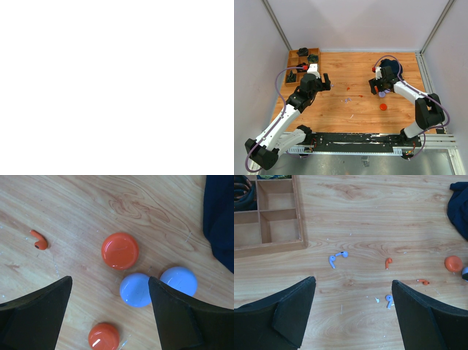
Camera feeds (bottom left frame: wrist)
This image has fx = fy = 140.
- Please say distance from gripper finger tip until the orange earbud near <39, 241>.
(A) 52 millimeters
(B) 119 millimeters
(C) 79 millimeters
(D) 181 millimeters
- B
